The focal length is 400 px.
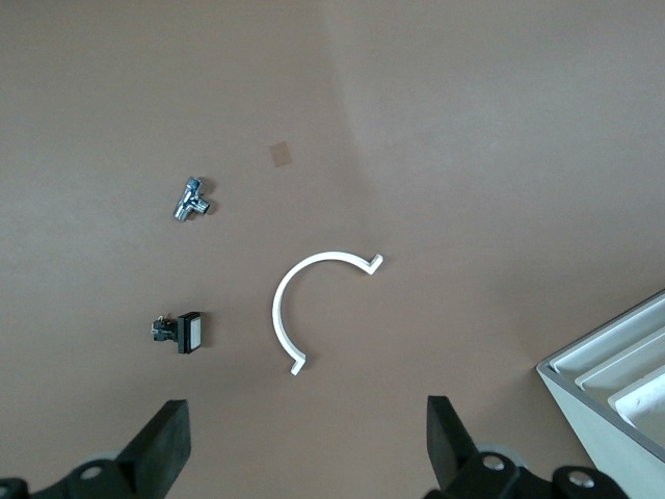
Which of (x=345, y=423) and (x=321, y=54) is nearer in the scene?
(x=321, y=54)

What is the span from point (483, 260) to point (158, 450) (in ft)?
1.652

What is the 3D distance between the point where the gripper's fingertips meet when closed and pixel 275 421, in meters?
0.448

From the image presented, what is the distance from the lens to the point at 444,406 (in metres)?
0.137

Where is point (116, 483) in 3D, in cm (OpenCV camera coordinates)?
(-5.4, 5.7, 9.8)

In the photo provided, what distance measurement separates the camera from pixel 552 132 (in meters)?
0.538

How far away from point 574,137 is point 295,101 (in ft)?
1.238

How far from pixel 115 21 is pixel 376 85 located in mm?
348

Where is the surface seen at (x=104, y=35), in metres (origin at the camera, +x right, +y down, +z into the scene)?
(-0.301, -0.283, 0.518)

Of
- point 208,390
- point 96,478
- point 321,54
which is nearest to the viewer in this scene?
point 96,478

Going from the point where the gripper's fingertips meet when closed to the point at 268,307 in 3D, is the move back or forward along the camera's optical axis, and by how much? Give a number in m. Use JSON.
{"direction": "forward", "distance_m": 0.390}

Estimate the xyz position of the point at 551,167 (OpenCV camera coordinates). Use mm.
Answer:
(292, -117, 543)

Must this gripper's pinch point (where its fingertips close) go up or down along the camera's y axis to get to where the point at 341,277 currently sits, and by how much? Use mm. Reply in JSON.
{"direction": "up", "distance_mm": 31}

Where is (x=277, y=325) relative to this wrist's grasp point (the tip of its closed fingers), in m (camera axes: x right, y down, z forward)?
(-0.067, 0.034, 0.375)

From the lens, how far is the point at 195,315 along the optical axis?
0.543m

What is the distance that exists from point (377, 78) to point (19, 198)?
50.5 centimetres

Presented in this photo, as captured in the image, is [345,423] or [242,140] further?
[345,423]

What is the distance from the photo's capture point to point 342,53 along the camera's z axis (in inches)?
20.66

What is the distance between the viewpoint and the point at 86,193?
536 millimetres

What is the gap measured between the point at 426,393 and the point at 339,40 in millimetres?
495

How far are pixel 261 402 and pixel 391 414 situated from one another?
0.185 metres

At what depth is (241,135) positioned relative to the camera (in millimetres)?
532

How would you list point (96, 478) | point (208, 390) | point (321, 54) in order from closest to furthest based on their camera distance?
point (96, 478), point (321, 54), point (208, 390)

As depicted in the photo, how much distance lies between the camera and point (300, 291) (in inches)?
21.77

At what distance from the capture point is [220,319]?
0.555 meters

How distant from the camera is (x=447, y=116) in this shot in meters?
0.534

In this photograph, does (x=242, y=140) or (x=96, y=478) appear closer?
(x=96, y=478)
